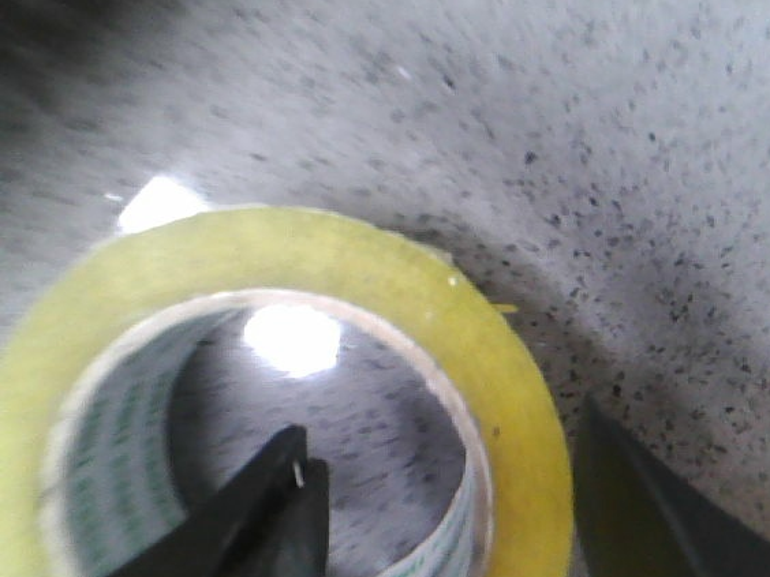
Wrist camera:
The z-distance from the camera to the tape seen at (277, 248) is 11.7 centimeters.
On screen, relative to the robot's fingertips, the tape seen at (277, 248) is higher.
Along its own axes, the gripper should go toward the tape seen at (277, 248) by 3.0 centimeters to the left and 3.6 centimeters up.
